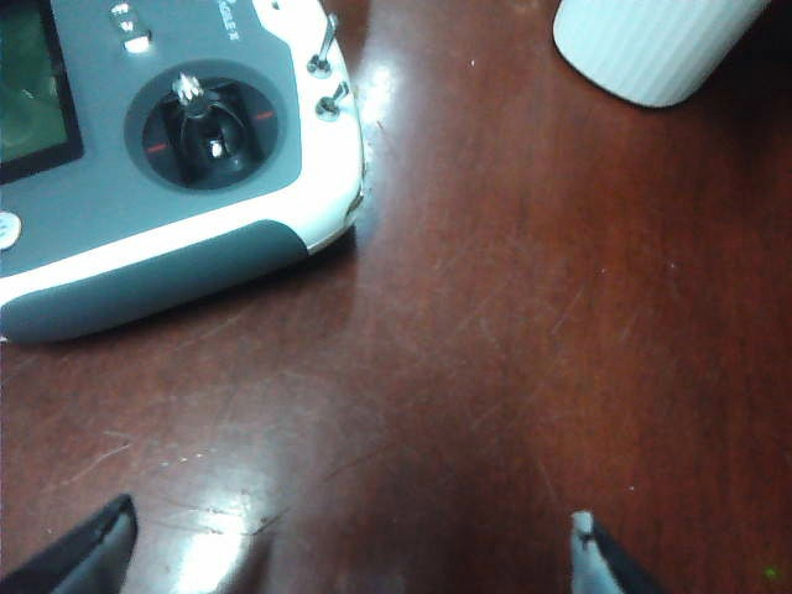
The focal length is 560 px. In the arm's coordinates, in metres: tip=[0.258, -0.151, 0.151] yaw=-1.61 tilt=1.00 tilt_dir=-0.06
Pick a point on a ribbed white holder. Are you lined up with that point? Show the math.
Ribbed white holder: pixel (647, 50)
Going straight down, the gripper lands at: (361, 562)
Error right in the picture: about 0.121 m
Error up in the picture: about 0.221 m
Picture right, in the arm's axes = (cos(yaw), sin(yaw)) = (cos(-1.61), sin(-1.61)) = (-0.039, -0.999)
Picture up, in the arm's axes = (-sin(yaw), cos(yaw)) = (0.999, -0.039)
Move = error right * picture right + error up * picture up = 0.121 * (-0.039, -0.999) + 0.221 * (0.999, -0.039) = (0.216, -0.129) m
New position = tip + move = (0.258, -0.151) + (0.216, -0.129) = (0.474, -0.280) m
Length of the move = sqrt(0.216^2 + (-0.129)^2) = 0.252 m
Lined up (within 0.02 m)? 0.252 >= 0.02, so no
